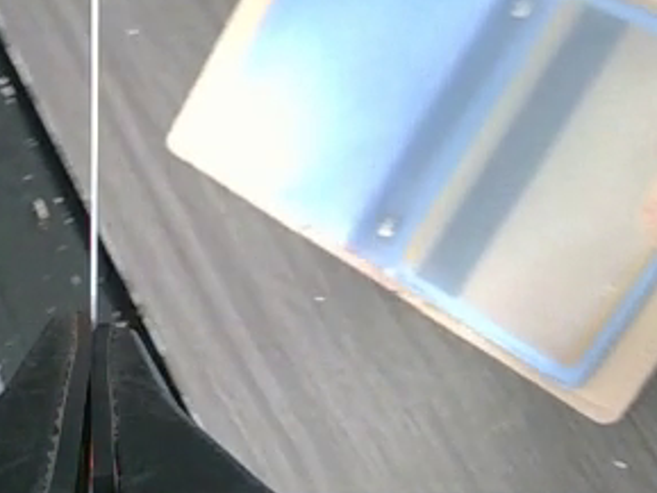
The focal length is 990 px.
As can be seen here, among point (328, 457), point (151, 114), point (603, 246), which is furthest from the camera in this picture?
point (151, 114)

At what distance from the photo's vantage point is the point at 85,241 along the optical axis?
34.4 cm

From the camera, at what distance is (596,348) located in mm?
281

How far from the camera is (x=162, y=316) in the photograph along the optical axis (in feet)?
1.086

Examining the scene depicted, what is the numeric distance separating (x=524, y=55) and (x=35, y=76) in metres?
0.173

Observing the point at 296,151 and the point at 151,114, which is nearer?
the point at 296,151

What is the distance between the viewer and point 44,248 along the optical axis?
0.348m

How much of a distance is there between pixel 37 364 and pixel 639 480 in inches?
8.08

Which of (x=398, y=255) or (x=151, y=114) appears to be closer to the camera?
(x=398, y=255)

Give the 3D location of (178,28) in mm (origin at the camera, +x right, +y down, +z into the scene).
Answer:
(-52, -75, 333)

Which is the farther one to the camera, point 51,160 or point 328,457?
point 51,160

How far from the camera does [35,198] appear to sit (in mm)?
350

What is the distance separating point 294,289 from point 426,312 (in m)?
0.043

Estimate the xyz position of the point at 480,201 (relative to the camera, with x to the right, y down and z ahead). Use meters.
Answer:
(0.040, -0.013, 0.291)

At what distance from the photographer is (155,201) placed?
334mm

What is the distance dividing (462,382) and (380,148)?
0.072m

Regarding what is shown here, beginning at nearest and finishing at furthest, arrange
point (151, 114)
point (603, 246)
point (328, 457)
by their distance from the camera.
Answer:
point (603, 246), point (328, 457), point (151, 114)

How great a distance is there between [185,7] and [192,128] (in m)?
0.042

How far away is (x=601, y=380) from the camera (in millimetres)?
280

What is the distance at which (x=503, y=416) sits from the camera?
292 mm

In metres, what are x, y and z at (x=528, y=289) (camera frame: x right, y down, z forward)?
(0.052, 0.012, 0.286)

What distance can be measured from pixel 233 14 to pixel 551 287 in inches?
5.22

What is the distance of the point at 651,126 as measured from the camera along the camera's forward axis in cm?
27.8
